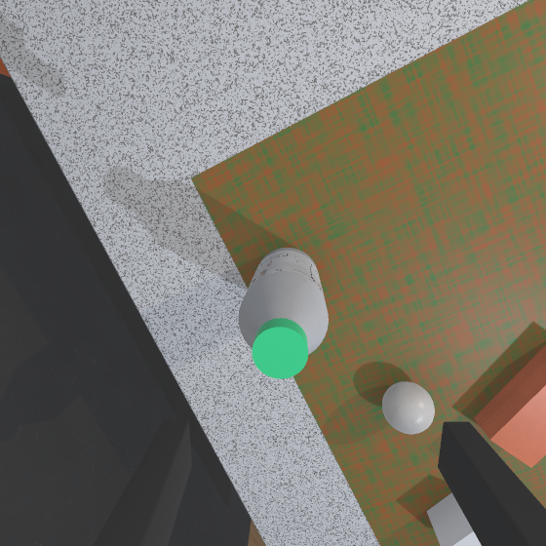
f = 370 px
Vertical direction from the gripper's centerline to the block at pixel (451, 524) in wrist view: down
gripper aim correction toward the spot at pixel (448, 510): right: 17 centimetres; down: 26 centimetres
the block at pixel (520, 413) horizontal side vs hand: right
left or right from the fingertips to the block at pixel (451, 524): right
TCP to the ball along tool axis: 20 centimetres
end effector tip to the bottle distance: 11 centimetres
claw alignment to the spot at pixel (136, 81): left: 13 centimetres; up: 15 centimetres
